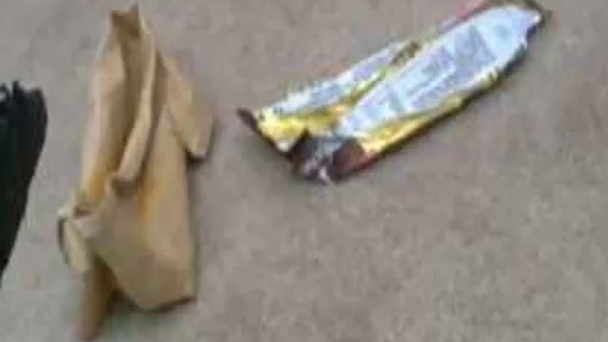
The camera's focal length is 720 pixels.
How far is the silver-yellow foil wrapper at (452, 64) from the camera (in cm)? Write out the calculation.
True size ≈ 19.4 cm
Endpoints: (279, 150), (547, 18)
Apparent size = √((547 - 279)² + (150 - 18)²) = 299 px
Distance = focal length · true size / apparent size = 720 · 19.4 / 299 = 46.7 cm
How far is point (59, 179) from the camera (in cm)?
50.2
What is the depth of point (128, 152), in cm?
42.2
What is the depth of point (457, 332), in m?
0.351
